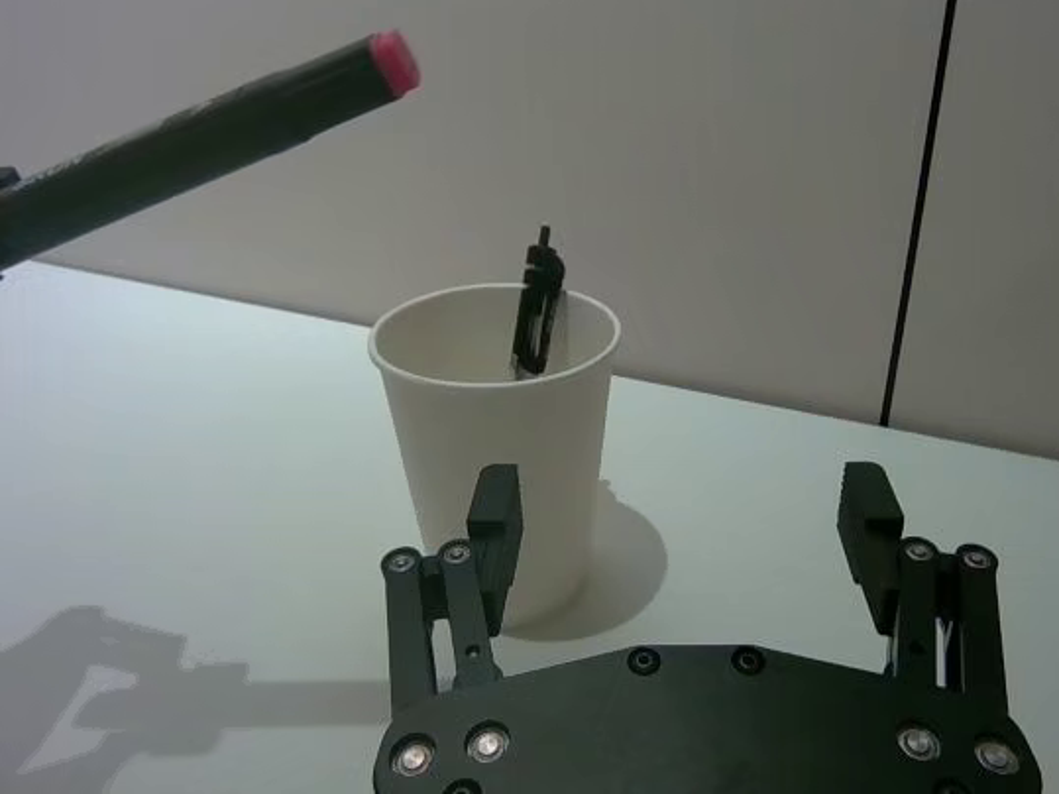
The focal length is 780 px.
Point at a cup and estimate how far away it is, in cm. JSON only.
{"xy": [492, 421], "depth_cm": 24.1}
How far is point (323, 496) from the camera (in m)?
0.368
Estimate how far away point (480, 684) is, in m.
0.126
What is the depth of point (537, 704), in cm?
11.4
